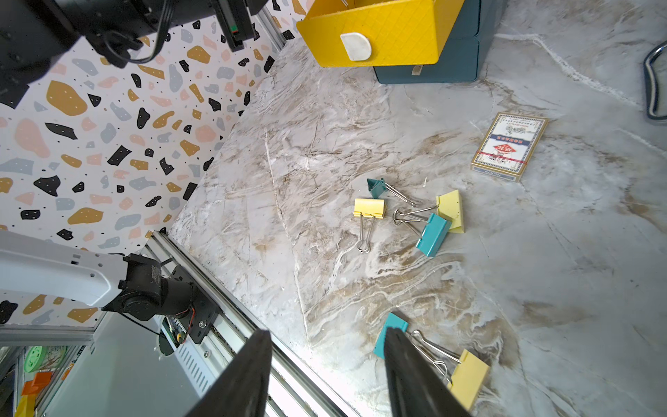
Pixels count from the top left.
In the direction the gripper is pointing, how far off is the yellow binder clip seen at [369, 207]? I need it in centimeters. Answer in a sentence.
The yellow binder clip seen at [369, 207] is 27.5cm ahead.
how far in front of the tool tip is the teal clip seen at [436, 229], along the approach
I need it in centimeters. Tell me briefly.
Roughly 20.0cm.
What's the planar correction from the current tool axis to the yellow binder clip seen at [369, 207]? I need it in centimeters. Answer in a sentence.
To line the gripper up with the yellow binder clip seen at [369, 207] in its own frame, it should move 6.3cm to the right and 8.1cm down.
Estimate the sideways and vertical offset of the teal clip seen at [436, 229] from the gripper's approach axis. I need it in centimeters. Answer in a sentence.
The in-plane displacement from the gripper axis to the teal clip seen at [436, 229] amounts to 13.9cm to the right and 7.3cm down.
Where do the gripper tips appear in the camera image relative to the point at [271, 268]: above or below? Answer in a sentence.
The gripper tips appear below the point at [271, 268] in the camera image.
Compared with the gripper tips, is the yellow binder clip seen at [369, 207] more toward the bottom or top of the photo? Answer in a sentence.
The yellow binder clip seen at [369, 207] is closer to the top edge than the gripper tips.
